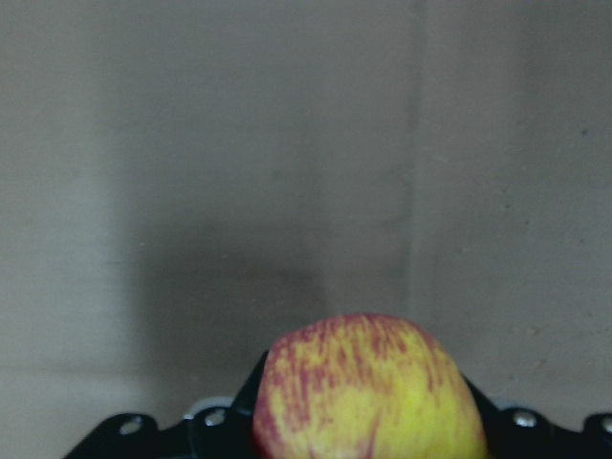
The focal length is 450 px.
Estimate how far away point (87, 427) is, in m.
0.202
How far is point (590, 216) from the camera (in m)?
0.171
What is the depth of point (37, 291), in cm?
19.0
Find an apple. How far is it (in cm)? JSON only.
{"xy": [358, 386], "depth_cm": 10.7}
